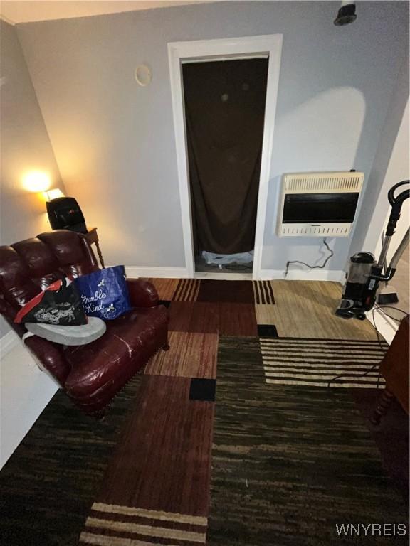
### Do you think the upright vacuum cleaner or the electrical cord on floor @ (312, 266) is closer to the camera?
The upright vacuum cleaner

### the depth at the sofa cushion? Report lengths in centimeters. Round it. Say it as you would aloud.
One hundred thirty-eight centimetres

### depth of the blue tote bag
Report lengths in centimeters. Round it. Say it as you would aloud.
One hundred fifty-three centimetres

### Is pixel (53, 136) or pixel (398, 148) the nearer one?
Pixel (398, 148)

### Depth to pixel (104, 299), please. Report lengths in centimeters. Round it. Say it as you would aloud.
One hundred fifty-two centimetres

